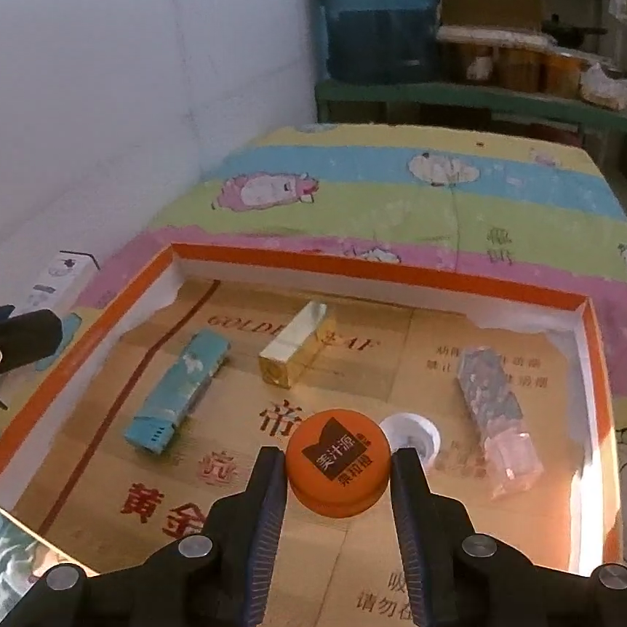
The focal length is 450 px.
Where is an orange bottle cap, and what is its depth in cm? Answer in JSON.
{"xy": [340, 461], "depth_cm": 11.8}
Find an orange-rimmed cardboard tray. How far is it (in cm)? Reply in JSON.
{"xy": [387, 276], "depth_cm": 28.4}
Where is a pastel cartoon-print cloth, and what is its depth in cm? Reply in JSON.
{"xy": [496, 196], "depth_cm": 42.7}
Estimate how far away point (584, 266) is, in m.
0.33
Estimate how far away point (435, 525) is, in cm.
8.4
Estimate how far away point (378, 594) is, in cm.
16.3
